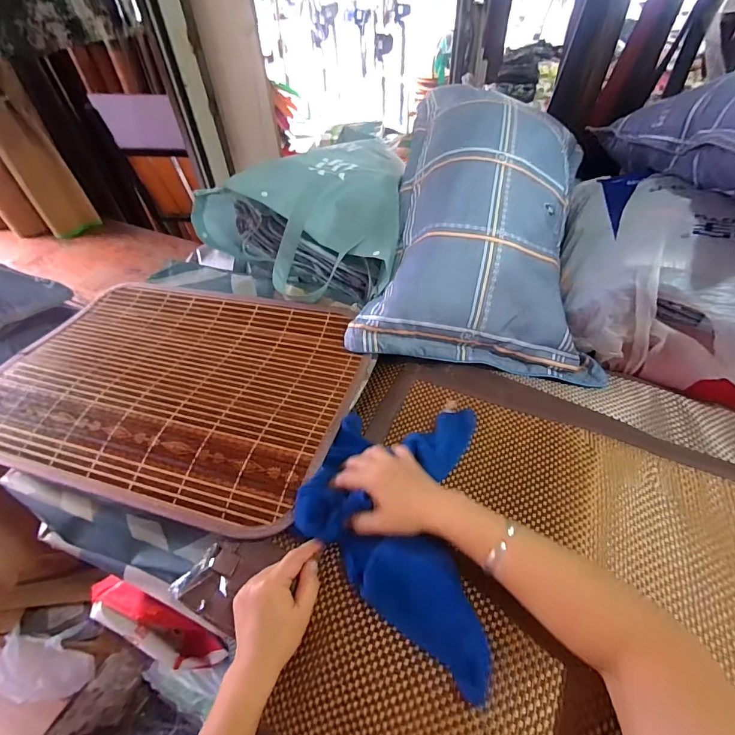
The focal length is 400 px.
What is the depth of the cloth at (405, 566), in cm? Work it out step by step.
Endpoints: (455, 410), (476, 707)
Physical size ≈ 35.0 cm
Size in the image = √((476 - 455)² + (707 - 410)²) = 298 px
Distance = focal length · physical size / size in the image = 400 · 35.0 / 298 = 47.0 cm
